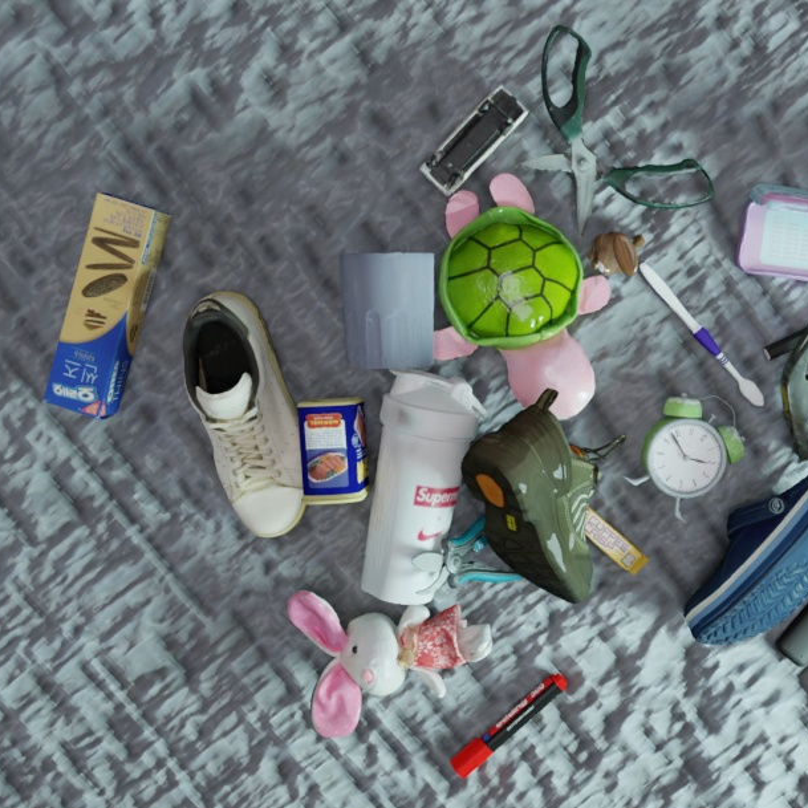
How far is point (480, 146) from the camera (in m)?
1.133
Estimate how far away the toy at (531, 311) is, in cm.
115.5
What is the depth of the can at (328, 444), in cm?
115.3
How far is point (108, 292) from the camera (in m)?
1.123
